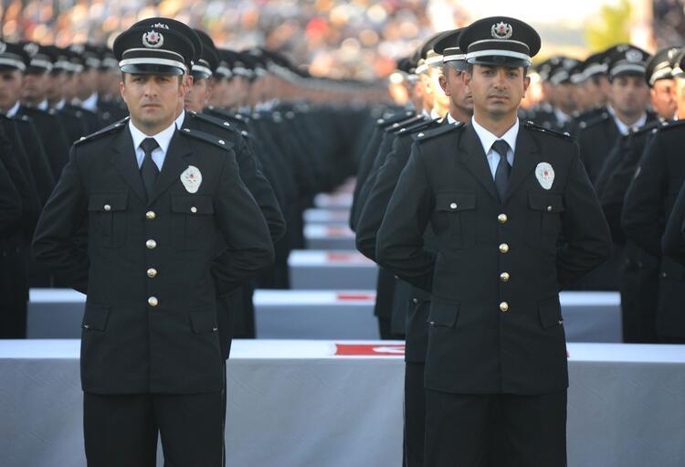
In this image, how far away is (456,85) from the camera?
1277 centimetres

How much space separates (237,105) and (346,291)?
266 centimetres

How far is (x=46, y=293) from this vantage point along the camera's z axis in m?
19.2

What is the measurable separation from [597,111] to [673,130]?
842cm

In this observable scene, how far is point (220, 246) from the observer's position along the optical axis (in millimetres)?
11805

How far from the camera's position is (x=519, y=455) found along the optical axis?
10.4 metres

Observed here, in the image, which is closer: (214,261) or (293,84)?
(214,261)

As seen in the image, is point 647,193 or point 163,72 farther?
point 647,193

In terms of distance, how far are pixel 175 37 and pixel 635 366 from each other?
356cm

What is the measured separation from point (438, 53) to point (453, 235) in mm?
4397

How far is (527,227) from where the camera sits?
34.1ft

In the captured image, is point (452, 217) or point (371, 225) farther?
point (371, 225)

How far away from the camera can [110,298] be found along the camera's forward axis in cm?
1044

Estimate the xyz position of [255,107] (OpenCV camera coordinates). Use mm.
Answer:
(-791, -1143, 26094)

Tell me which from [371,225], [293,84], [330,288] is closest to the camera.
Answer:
[371,225]

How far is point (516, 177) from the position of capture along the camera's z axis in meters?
10.4

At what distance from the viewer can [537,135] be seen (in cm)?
1070

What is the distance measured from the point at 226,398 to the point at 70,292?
5649mm

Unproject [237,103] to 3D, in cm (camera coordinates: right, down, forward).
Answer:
(-80, -99, 2197)

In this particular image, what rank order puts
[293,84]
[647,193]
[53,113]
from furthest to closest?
1. [293,84]
2. [53,113]
3. [647,193]

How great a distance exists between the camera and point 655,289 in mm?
16719

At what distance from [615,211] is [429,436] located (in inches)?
274

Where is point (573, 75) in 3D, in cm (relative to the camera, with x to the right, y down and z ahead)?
(236, -162, 2942)
